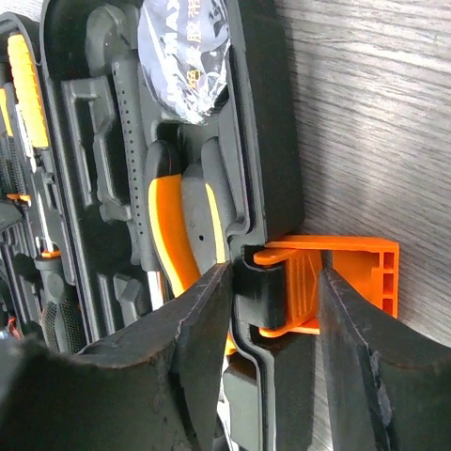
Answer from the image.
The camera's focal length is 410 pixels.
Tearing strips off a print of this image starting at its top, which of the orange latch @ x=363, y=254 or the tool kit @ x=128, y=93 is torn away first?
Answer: The tool kit
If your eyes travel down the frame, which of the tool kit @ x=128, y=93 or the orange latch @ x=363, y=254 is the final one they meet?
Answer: The orange latch
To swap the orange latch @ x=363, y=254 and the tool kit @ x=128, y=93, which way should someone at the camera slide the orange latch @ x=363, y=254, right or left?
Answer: Left
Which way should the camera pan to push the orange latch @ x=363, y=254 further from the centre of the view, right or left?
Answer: Left
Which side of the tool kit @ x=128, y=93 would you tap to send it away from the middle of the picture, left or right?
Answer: Right
